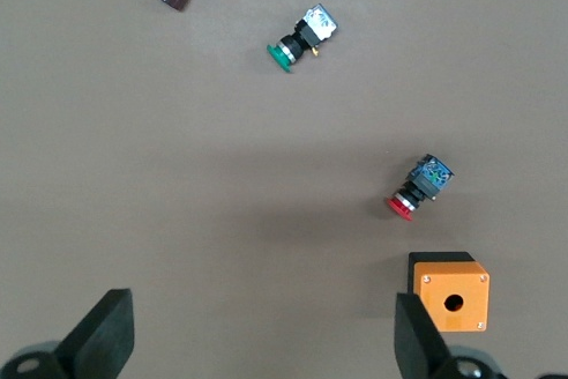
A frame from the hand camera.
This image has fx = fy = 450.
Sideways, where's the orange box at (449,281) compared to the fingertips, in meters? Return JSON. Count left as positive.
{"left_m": -0.185}
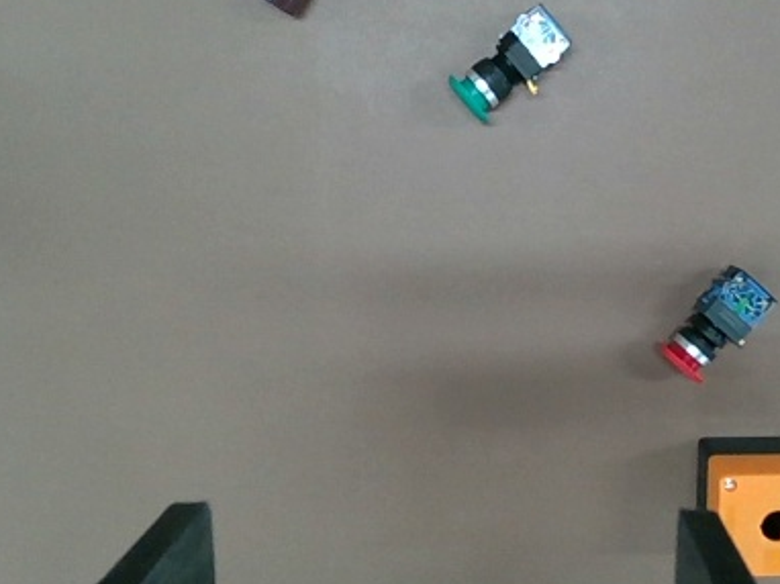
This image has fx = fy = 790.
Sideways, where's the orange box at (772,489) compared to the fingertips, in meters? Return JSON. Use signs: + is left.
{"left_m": -0.186}
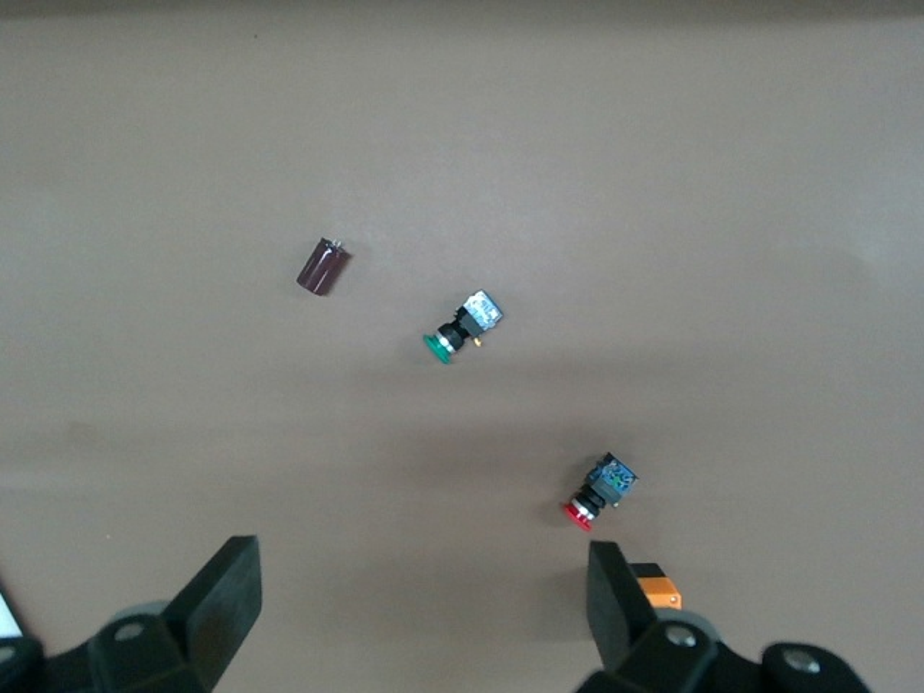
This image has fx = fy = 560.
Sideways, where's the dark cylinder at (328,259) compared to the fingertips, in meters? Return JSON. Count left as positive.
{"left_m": 0.119}
